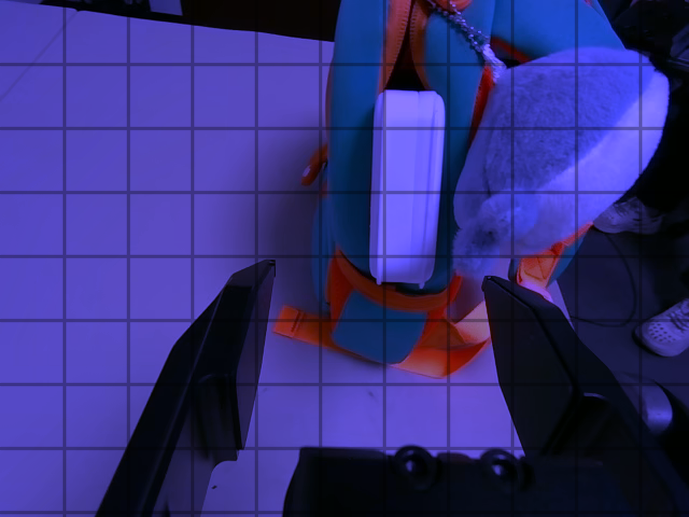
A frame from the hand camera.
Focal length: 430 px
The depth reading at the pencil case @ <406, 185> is 18.3 centimeters.
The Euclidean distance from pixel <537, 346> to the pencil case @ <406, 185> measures 10.1 centimeters.
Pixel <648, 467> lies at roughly 6.9 centimeters from the camera.
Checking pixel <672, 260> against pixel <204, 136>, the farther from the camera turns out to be pixel <672, 260>.
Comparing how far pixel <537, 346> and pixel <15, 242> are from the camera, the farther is pixel <15, 242>.
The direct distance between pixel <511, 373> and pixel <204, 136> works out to 43.3 centimeters.
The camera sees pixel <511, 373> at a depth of 11.0 centimeters.
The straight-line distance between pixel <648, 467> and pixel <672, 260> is 186.6 centimeters.
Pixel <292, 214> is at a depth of 40.7 centimeters.
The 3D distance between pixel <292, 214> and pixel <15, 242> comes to 23.9 centimeters.
